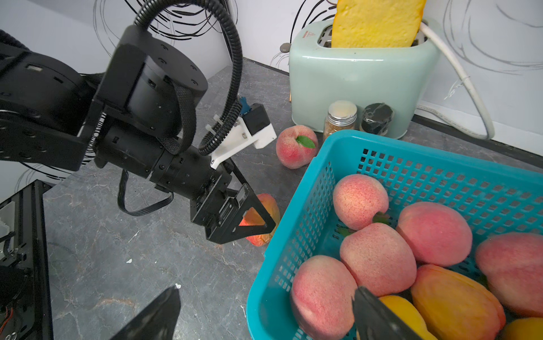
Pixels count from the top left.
Question: does the camera sit more than 10 cm from the toaster at (361, 80)
[1] No [2] Yes
Answer: 2

Question: Guess how far the surface at (71, 38) is from the lens.
[1] 91 cm [2] 47 cm
Answer: 2

Question: How much distance separates the camera from the pink peach at (297, 149)?
[1] 17 cm [2] 131 cm [3] 33 cm [4] 66 cm
Answer: 3

Question: How much distance separates the camera from the blue basket at (308, 206)?
[1] 24 cm [2] 12 cm
Answer: 1

Question: For the surface at (490, 81) and the surface at (353, 248), whose distance to the camera is larger?
[1] the surface at (353, 248) [2] the surface at (490, 81)
Answer: 2

